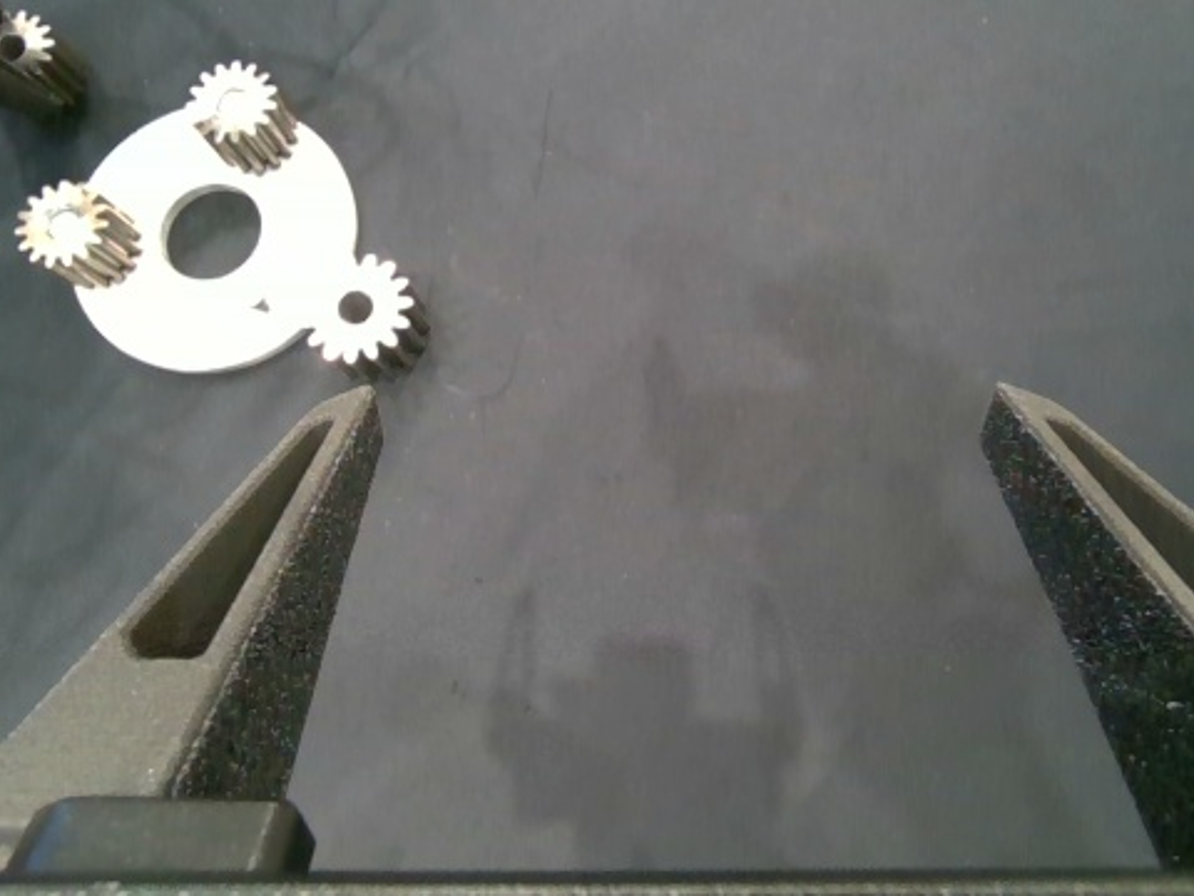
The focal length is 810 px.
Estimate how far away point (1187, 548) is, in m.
0.09
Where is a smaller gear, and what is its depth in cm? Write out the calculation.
Pixel: (374, 334)
Edges: (348, 370), (407, 281)
Apparent size = √((407 − 348)² + (370 − 281)²) = 107 px
Actual size ≈ 4.7 cm
Depth = focal length × actual size / apparent size = 810 × 4.7 / 107 = 35.6 cm
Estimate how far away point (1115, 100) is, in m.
0.40
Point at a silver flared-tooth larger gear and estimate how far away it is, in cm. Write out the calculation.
Pixel: (245, 123)
Edges: (213, 144), (276, 88)
Apparent size = √((276 − 213)² + (144 − 88)²) = 84 px
Actual size ≈ 3.9 cm
Depth = focal length × actual size / apparent size = 810 × 3.9 / 84 = 37.6 cm
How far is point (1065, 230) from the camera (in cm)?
38.5
